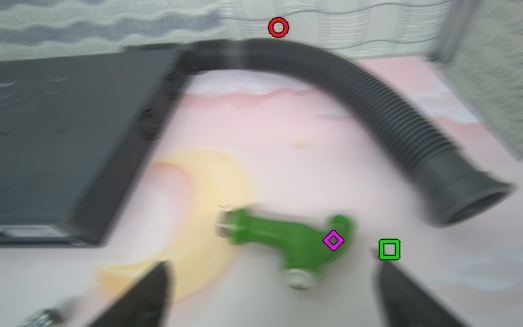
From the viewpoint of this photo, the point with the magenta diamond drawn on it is 16.5 cm away.
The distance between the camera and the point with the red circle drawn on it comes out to 36.9 cm.
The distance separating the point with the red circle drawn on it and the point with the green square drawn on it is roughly 35.5 cm.
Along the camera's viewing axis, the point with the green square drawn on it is 17.5 cm out.
